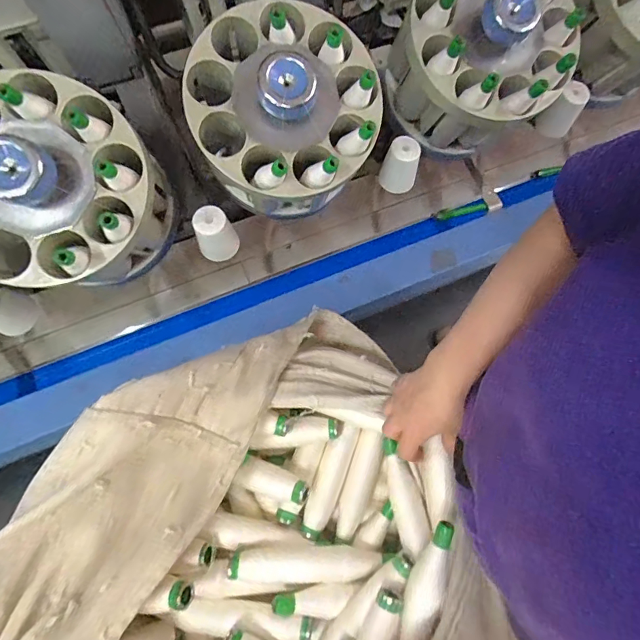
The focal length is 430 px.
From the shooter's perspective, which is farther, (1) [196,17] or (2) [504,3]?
(1) [196,17]

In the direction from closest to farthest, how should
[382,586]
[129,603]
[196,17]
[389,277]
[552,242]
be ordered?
1. [552,242]
2. [129,603]
3. [382,586]
4. [196,17]
5. [389,277]

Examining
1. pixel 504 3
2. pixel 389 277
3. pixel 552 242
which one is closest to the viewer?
pixel 552 242

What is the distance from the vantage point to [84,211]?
1.733 ft

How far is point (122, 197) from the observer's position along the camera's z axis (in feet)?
1.752

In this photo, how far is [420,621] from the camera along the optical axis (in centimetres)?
44.3

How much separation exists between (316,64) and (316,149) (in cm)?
10.2

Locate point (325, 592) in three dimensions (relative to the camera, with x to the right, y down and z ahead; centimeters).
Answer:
(0.8, 30.7, 50.4)

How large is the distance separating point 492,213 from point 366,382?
0.719 meters

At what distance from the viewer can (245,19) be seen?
54.3cm

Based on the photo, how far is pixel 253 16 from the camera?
54.5 centimetres

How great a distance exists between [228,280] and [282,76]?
68.7 centimetres

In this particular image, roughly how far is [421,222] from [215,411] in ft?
2.814

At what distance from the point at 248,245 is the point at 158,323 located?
11.77 inches

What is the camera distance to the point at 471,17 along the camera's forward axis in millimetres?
539

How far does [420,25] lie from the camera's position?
1.773 feet

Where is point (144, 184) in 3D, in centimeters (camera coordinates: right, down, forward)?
(-21.3, -16.7, 53.5)

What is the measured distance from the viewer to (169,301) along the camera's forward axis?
3.688 ft

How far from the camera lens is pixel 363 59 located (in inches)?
21.69

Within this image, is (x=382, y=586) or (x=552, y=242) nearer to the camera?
(x=552, y=242)

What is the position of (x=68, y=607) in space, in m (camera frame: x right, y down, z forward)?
(-0.226, 0.259, 0.419)

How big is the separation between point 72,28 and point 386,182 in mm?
499
